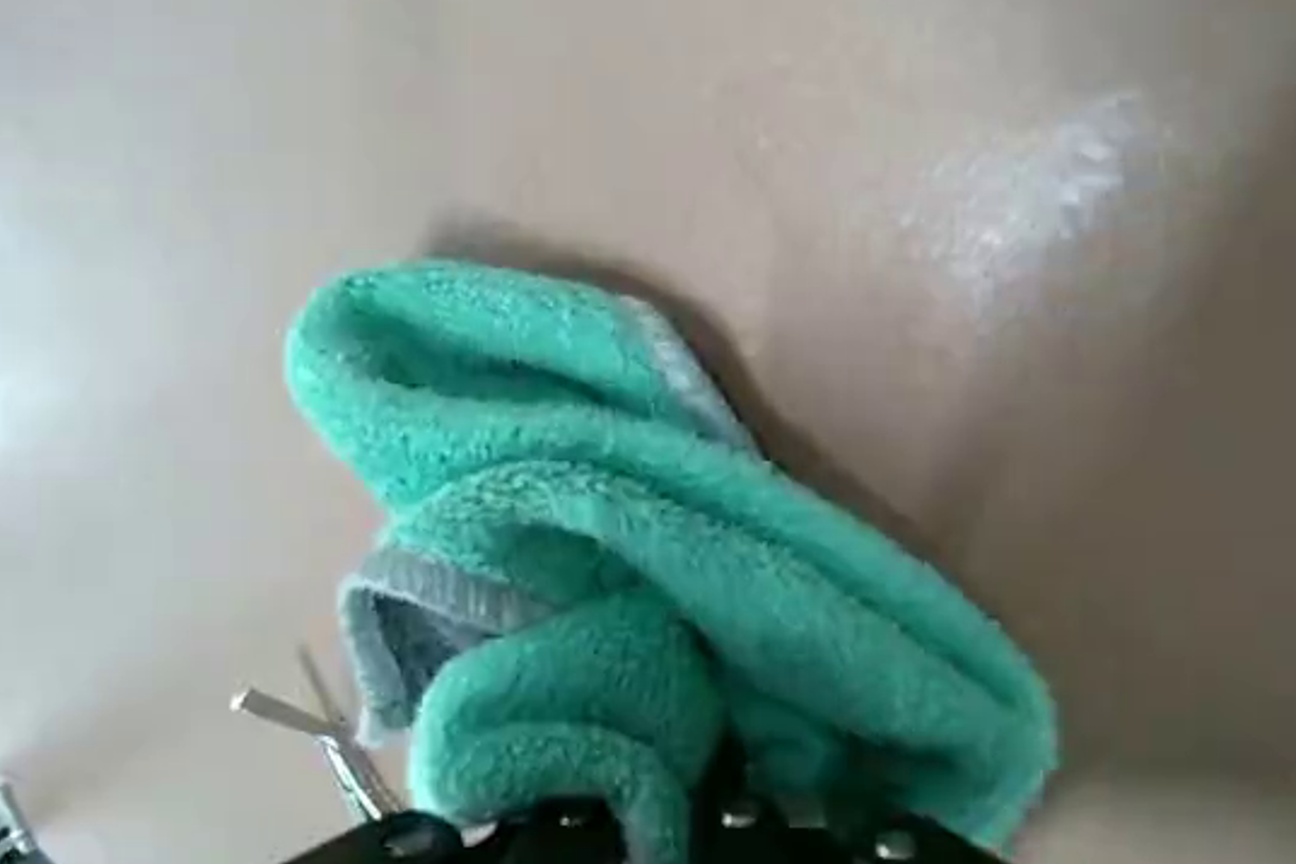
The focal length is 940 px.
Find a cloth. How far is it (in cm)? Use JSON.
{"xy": [599, 590], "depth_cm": 13.1}
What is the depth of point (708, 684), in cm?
12.7
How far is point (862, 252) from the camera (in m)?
0.119
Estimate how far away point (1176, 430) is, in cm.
10.8
